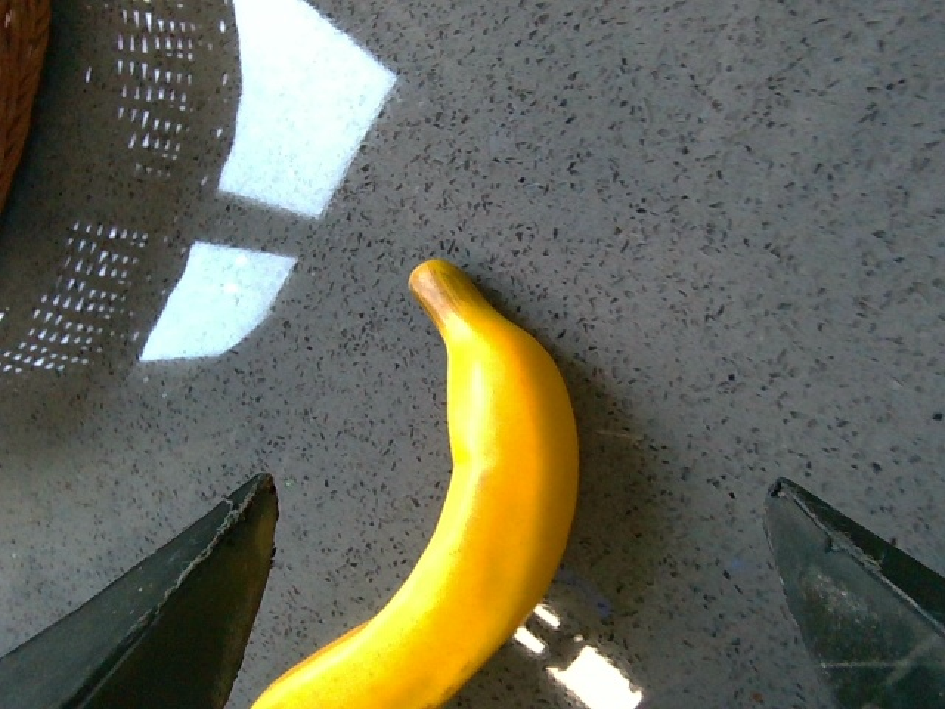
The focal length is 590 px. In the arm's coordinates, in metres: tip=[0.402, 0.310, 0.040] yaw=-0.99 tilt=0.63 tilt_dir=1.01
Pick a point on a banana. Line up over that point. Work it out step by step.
Banana: at (488, 564)
Spot straight below the gripper: (566, 454)
Gap right in the picture ≈ -0.020 m
Gap up in the picture ≈ -0.030 m
Picture right, in the arm's axes = (cos(yaw), sin(yaw)) = (cos(-0.99), sin(-0.99)) = (0.549, -0.836)
Picture up, in the arm's axes = (-sin(yaw), cos(yaw)) = (0.836, 0.549)
Move = gap right × picture right + gap up × picture up = -0.020 × (0.549, -0.836) + (-0.030) × (0.836, 0.549) = (-0.036, 0.000) m
Goal = tip + move = (0.402, 0.310) + (-0.036, 0.000) = (0.366, 0.310) m
Length of the move = √((-0.036)² + 0.000²) = 0.036 m
Lined up before moving (within 0.02 m)? 0.036 ≥ 0.02, so no
